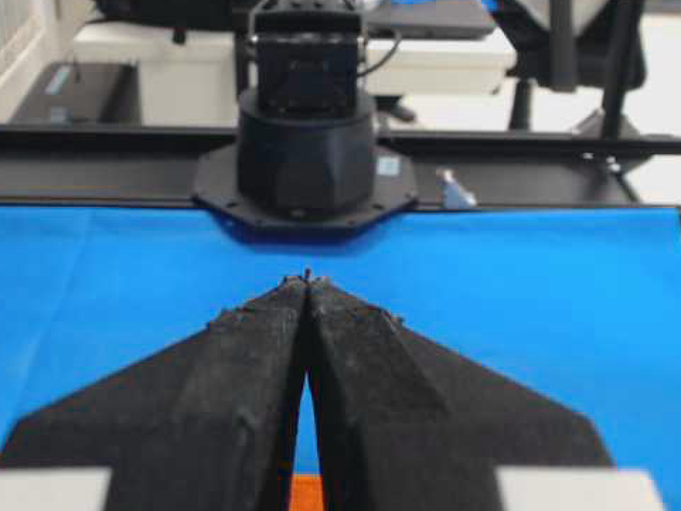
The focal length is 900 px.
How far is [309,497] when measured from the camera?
476 millimetres

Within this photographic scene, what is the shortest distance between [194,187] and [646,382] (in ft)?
1.354

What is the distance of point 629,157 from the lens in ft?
2.987

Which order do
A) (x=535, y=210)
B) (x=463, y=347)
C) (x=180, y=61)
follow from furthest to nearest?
1. (x=180, y=61)
2. (x=535, y=210)
3. (x=463, y=347)

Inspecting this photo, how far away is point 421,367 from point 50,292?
0.627 metres

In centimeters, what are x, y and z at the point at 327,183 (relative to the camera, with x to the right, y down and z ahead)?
(-1.1, -6.0, 74.7)

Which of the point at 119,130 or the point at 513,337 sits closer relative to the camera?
the point at 513,337

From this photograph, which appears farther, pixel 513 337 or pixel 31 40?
pixel 31 40

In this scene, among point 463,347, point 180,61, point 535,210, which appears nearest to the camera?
point 463,347

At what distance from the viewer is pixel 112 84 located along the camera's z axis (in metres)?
1.442

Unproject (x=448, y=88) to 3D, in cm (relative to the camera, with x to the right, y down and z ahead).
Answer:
(17.5, -27.3, 149.0)

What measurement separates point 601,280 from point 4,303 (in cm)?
46.0

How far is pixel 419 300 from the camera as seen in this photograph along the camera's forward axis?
0.685 m

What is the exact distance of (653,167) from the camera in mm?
927

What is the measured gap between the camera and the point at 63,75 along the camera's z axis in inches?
57.70

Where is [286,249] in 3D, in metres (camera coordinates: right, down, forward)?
(-0.045, -0.005, 0.749)

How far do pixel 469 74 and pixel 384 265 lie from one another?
83.0 cm

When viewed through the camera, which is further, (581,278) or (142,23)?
(142,23)

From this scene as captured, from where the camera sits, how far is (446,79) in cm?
148.5

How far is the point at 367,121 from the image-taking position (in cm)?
75.3

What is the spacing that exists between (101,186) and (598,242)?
0.448 meters

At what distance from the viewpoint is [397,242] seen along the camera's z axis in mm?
761

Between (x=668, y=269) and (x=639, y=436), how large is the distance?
213 millimetres
